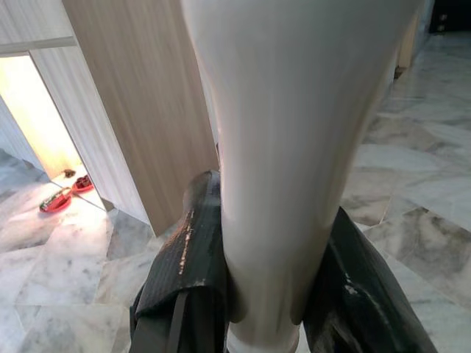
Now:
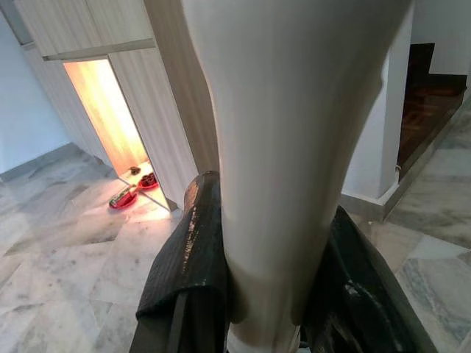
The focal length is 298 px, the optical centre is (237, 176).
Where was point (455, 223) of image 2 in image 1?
[361, 206]
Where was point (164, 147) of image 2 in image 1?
[94, 145]
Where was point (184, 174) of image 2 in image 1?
[116, 173]
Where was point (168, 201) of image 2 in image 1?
[104, 202]
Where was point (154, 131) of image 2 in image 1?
[83, 129]
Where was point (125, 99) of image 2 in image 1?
[51, 98]
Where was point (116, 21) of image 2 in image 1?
[35, 18]
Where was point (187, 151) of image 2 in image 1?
[116, 149]
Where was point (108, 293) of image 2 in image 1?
[37, 296]
